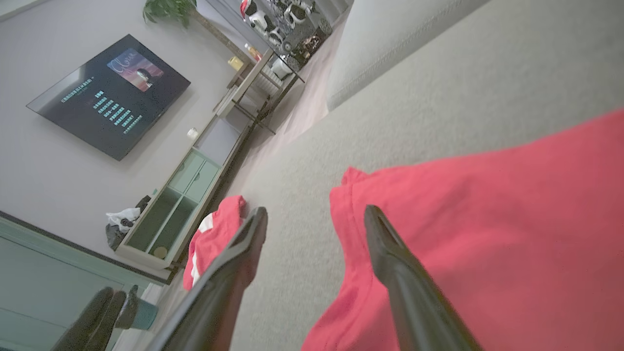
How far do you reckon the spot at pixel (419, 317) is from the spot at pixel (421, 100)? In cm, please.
20.8 cm or so.
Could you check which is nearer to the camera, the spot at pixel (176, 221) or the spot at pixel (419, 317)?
The spot at pixel (419, 317), it seems.
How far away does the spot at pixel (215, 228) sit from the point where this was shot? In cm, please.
It's roughly 36.5 cm from the lens.
